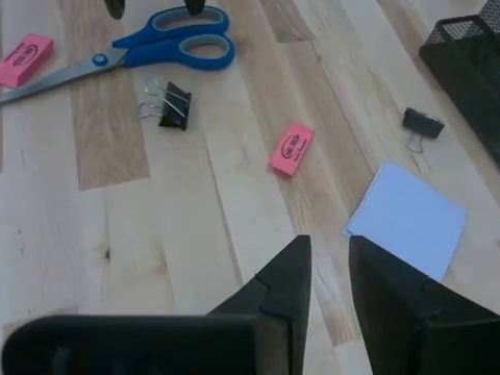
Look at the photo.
How far left/right must the TCP travel to sit in line with the black binder clip at pixel <171, 109>?
Options: left: 4.2 inches | right: 4.2 inches
-> left: 4.2 inches
Fingertips to the pink eraser at pixel <19, 66>: how far?
Options: 11.2 inches | 5.9 inches | 21.4 inches
-> 11.2 inches
Along the gripper's forward direction, how far do the fingertips have left to the black binder clip at pixel <171, 109>?
Options: 11.1 inches | 33.6 inches | 19.3 inches | 6.4 inches
-> 6.4 inches
by how far is the black binder clip at pixel <171, 109> above or below the gripper axis in the wrist cam image
Options: up: 0.9 inches | down: 0.9 inches
-> up: 0.9 inches
